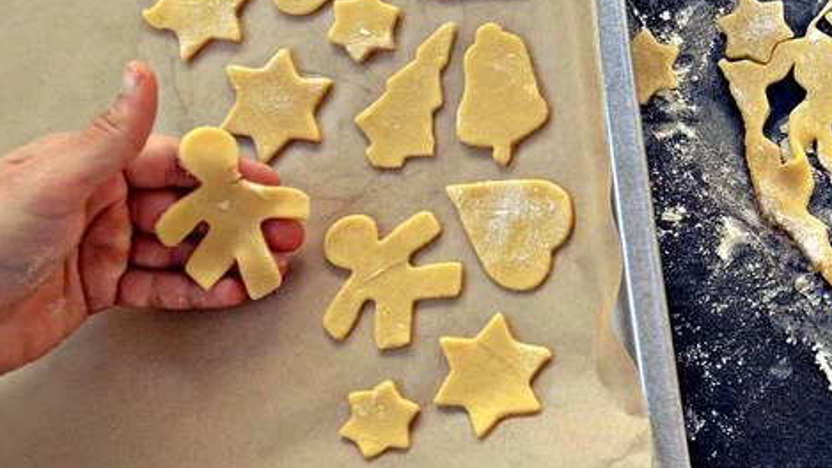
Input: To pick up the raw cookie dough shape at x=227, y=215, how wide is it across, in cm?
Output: I'd estimate 7.2 centimetres.
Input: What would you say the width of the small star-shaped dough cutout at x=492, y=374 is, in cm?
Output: About 5.4 centimetres.
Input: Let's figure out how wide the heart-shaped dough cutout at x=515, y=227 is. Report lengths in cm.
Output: Looks like 6.1 centimetres.
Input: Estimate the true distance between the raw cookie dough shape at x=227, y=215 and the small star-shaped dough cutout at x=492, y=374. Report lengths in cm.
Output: Estimated: 14.9 centimetres.
